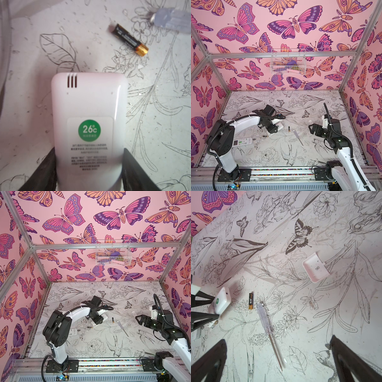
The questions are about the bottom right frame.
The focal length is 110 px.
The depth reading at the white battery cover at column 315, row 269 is 23 cm.
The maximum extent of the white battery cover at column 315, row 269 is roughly 6 cm.
